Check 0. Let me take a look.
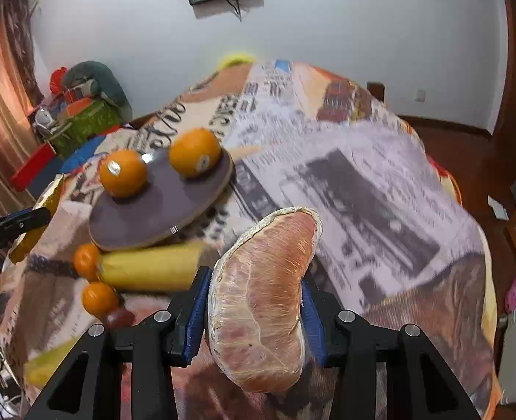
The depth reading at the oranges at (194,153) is 237 mm.
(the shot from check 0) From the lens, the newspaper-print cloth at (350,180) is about 233 mm away.
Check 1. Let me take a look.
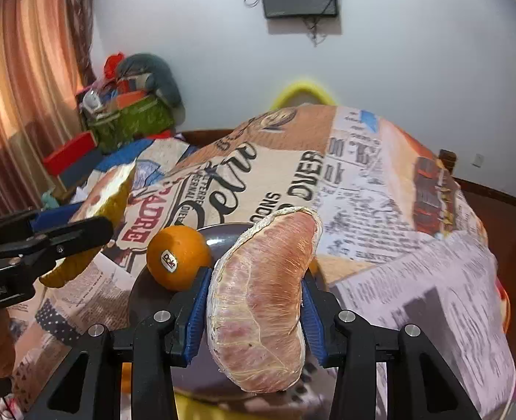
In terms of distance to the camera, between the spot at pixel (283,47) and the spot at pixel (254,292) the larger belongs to the spot at pixel (283,47).
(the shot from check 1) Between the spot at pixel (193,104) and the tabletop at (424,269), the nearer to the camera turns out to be the tabletop at (424,269).
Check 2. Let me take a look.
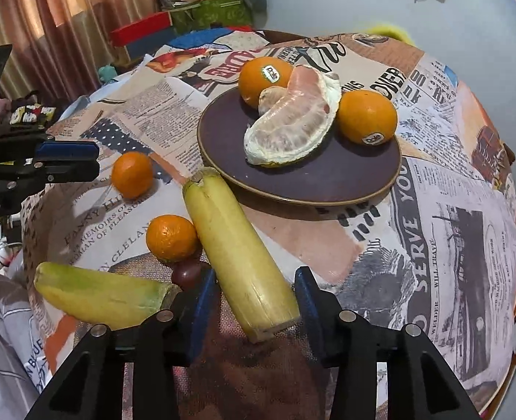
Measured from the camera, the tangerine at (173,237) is 125 mm away.
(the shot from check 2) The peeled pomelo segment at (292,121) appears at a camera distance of 174 mm.
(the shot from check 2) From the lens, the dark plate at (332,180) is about 173 mm away.
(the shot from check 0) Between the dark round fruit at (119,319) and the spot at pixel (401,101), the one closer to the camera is the dark round fruit at (119,319).
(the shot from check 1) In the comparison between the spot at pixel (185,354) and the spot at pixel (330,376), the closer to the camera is the spot at pixel (185,354).
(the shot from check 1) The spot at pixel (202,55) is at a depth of 1220 mm.
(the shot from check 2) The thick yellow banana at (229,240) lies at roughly 120 mm from the camera.
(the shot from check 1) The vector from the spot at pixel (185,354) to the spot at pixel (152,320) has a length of 18 mm.
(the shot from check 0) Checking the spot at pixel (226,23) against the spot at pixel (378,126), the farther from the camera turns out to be the spot at pixel (226,23).
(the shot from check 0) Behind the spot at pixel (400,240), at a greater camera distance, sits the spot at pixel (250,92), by 292 mm.
